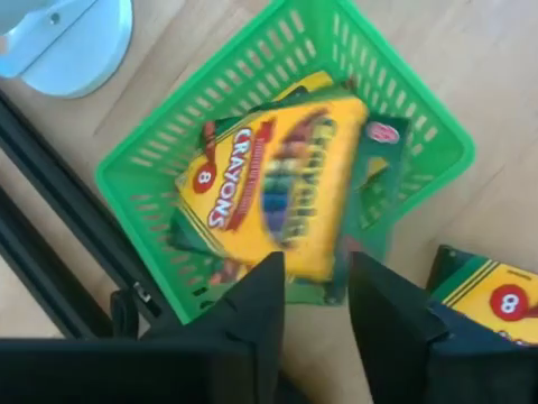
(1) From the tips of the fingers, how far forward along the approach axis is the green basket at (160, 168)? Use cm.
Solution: approximately 11.8 centimeters
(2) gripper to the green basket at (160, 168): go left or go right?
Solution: left
